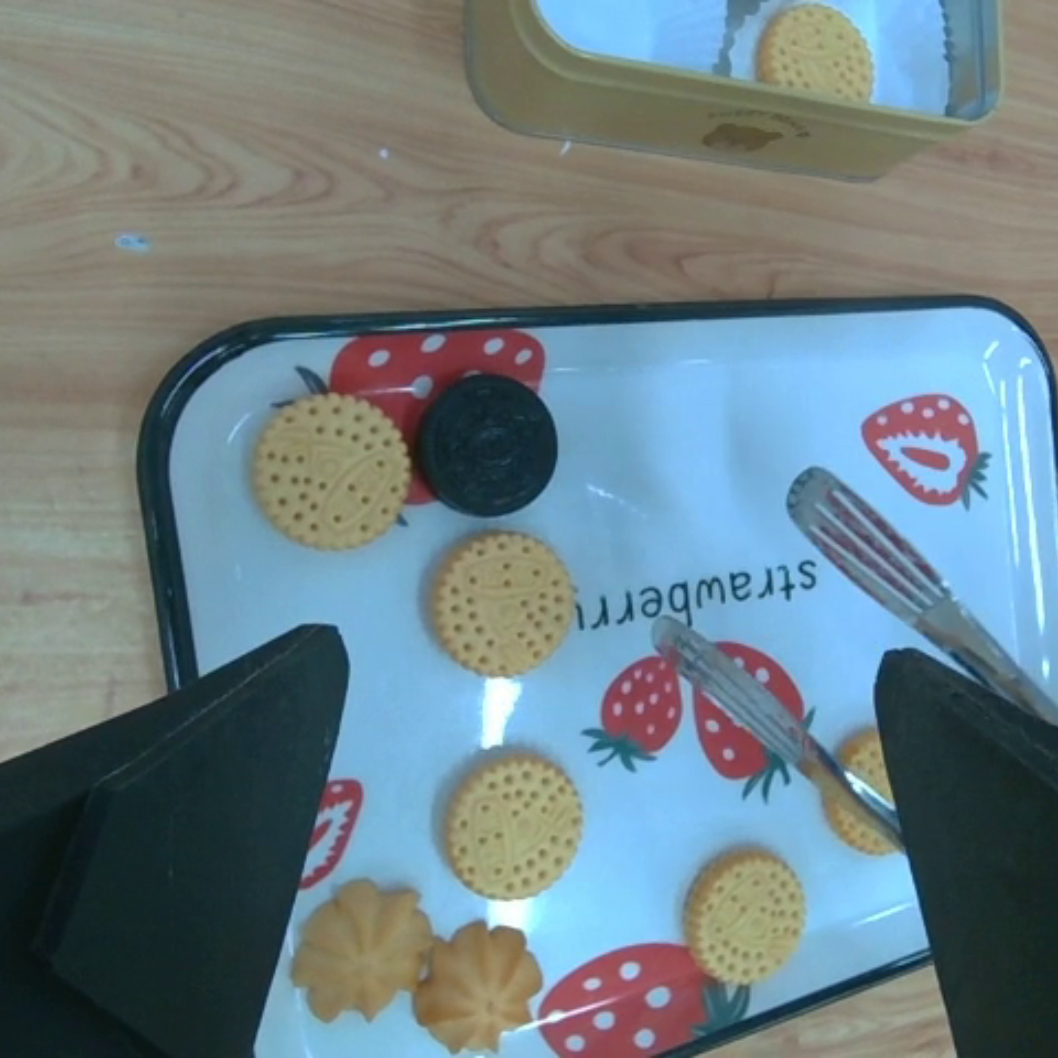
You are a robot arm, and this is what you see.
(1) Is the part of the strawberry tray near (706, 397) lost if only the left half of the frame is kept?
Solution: Yes.
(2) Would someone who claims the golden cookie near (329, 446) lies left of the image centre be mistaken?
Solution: No.
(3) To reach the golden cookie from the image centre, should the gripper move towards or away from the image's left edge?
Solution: Towards.
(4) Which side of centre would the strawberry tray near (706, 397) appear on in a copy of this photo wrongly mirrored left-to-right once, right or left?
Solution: Left.
